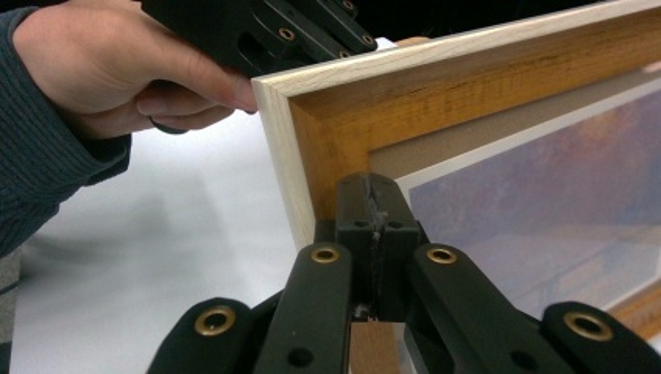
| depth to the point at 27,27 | 138 mm |
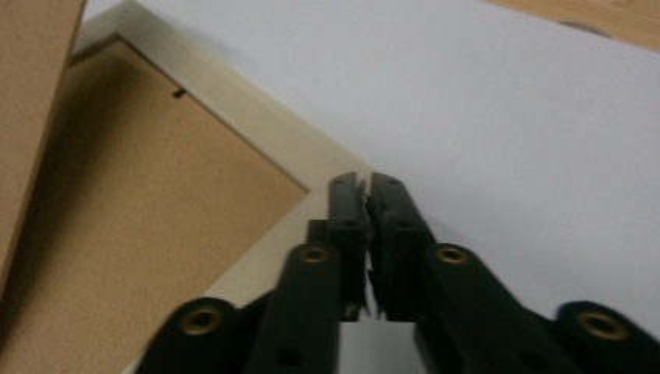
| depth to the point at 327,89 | 185 mm |
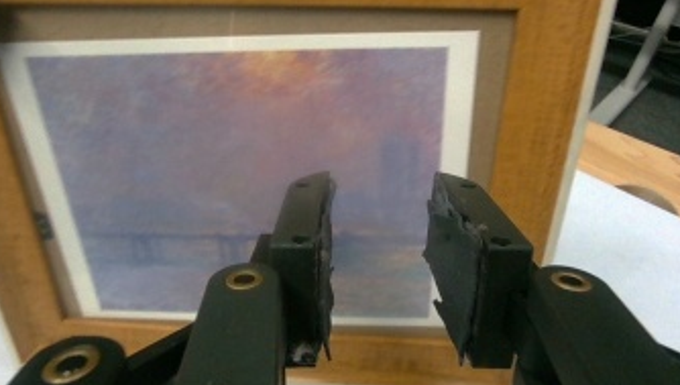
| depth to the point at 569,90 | 142 mm |
